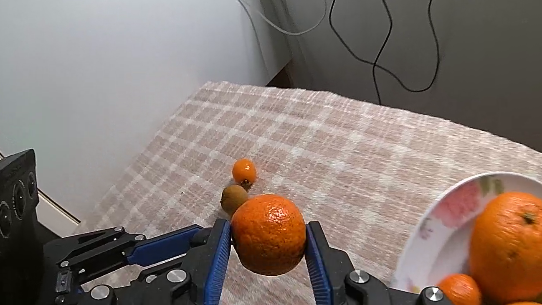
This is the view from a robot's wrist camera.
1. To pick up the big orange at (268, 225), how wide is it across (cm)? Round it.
Approximately 3 centimeters
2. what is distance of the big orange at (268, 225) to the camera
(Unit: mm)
Approximately 105 millimeters
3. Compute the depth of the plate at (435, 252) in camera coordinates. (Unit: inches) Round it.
Approximately 5 inches
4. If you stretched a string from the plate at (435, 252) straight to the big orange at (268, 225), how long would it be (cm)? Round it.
Approximately 12 centimeters
